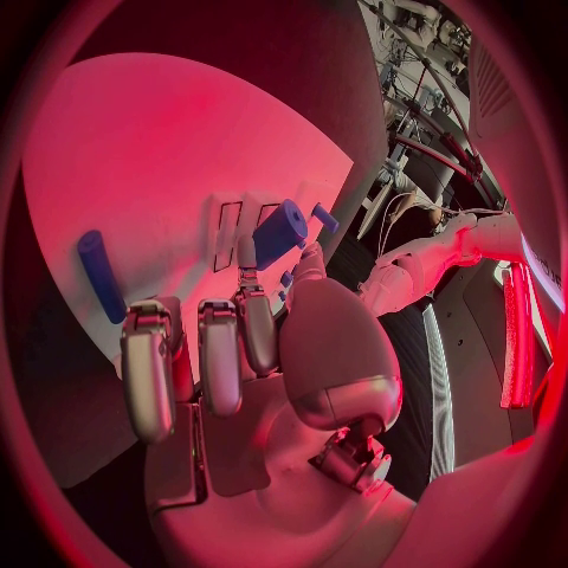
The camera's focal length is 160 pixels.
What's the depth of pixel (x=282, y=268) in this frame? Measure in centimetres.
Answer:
Roughly 28.1 cm.
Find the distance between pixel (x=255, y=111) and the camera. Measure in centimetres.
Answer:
Approximately 8.4 cm.
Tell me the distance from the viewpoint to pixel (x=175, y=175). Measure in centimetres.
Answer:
The depth is 7.4 cm.
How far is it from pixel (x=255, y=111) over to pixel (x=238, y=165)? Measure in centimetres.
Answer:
Approximately 3.3 cm.
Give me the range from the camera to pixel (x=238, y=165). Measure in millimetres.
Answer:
Roughly 103 mm.
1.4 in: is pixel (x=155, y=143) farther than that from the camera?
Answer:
yes
